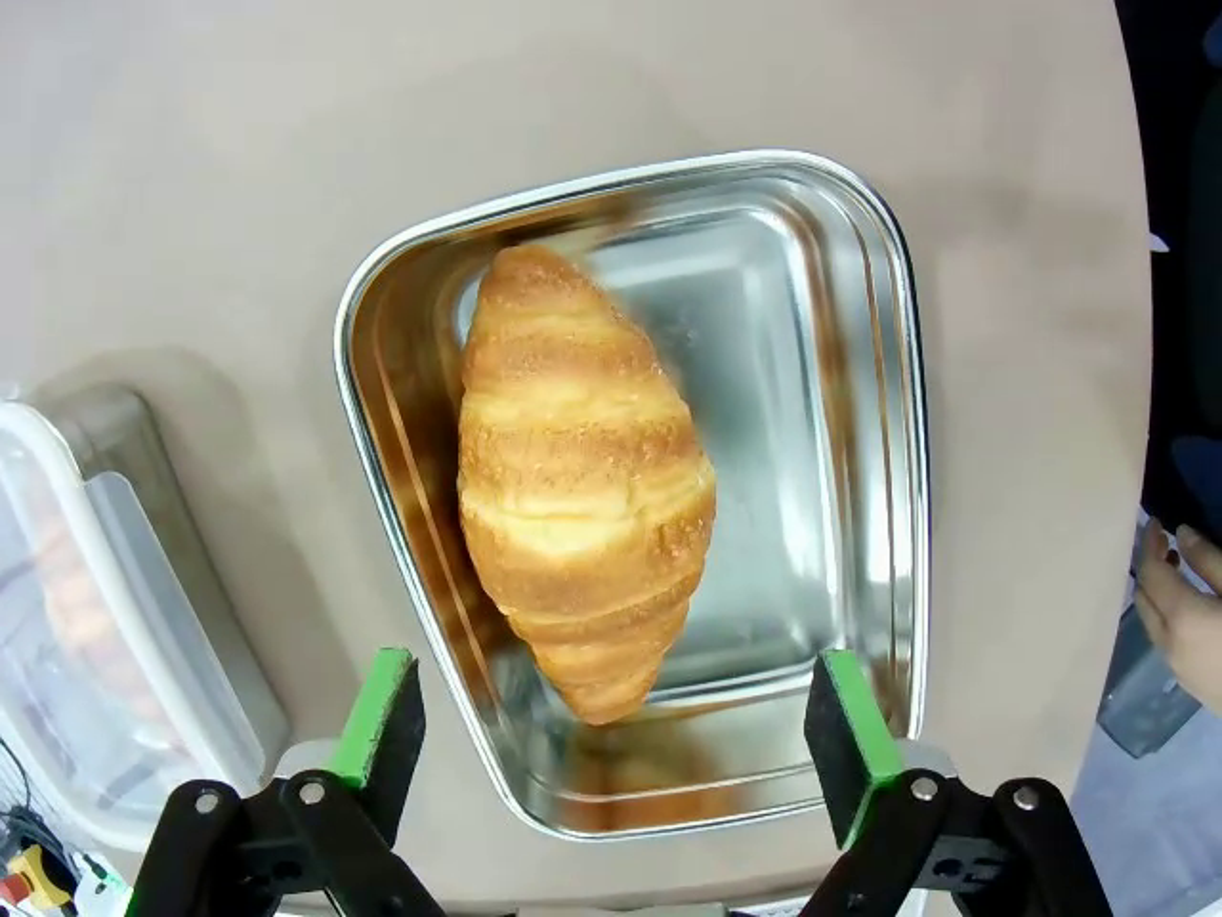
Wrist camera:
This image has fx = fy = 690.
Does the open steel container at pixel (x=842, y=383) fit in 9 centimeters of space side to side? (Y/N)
N
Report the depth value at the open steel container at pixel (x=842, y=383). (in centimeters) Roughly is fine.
19
